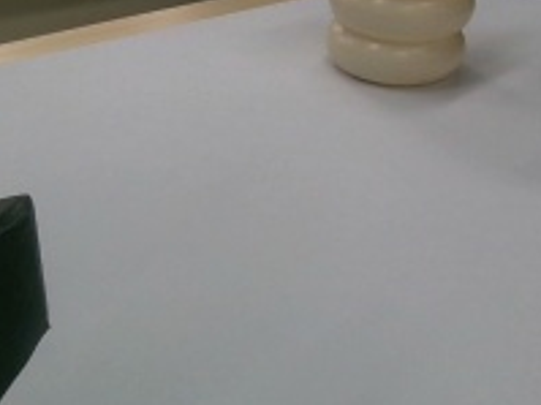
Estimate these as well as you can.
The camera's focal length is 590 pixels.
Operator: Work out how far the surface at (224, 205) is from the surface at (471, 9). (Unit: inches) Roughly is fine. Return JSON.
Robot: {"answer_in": 9}
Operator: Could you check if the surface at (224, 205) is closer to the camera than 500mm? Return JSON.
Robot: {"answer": true}
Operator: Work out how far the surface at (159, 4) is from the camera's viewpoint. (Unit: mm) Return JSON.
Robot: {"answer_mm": 1707}
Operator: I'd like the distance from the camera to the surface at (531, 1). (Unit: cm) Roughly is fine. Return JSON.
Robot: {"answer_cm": 60}
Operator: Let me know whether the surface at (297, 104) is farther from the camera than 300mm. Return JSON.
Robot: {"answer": true}
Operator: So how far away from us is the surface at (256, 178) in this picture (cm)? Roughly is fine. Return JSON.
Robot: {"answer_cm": 32}
